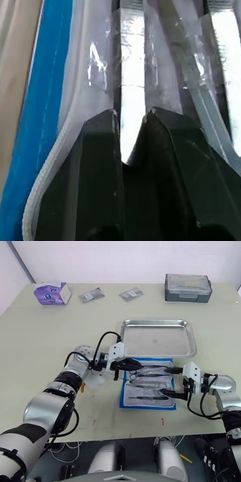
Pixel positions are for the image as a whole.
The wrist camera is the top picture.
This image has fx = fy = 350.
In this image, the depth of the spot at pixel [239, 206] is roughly 0.065 m.
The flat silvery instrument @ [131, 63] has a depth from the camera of 0.114 m.
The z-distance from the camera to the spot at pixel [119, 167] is 0.069 m.
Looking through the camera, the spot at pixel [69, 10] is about 0.126 m away.
